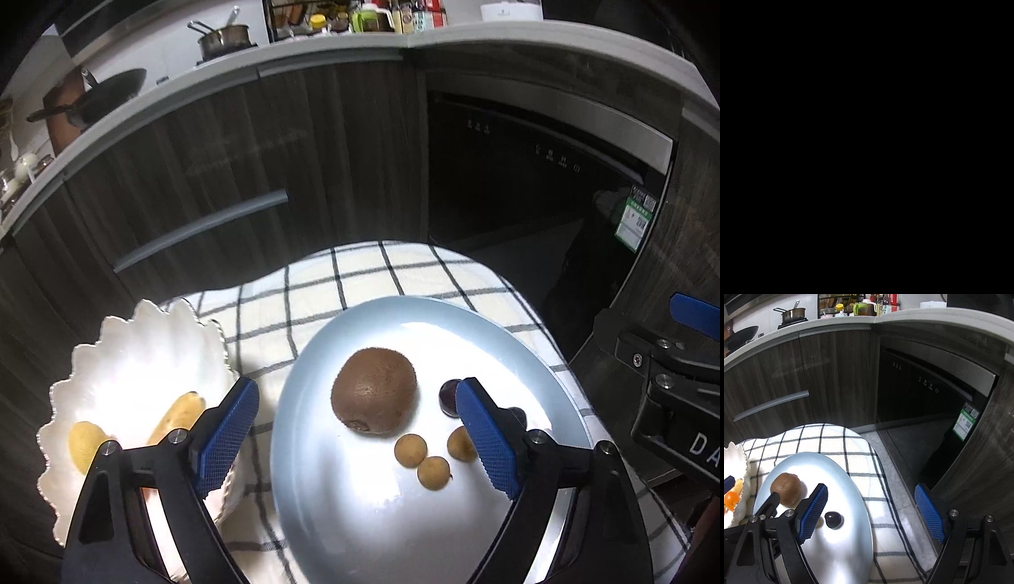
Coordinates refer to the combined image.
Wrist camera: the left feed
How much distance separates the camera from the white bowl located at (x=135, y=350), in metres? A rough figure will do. Roughly 0.24 m.
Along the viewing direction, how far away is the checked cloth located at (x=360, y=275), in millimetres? About 323 mm from the camera.
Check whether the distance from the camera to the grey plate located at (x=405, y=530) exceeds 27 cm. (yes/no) no
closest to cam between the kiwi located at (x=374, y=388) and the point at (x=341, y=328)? Should be the kiwi located at (x=374, y=388).
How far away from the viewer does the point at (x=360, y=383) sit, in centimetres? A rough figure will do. Its depth is about 17 cm.
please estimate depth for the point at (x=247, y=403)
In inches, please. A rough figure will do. It's about 4 in away.
